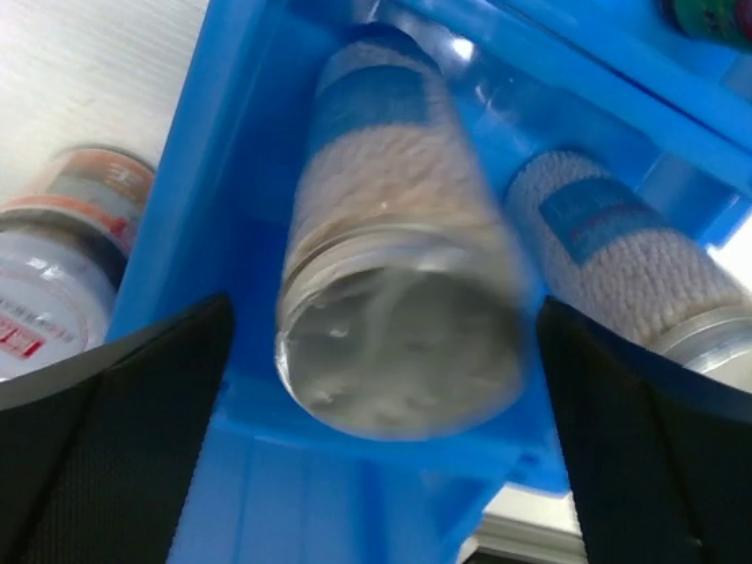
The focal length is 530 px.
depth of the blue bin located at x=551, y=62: about 0.136m
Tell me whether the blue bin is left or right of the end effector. right
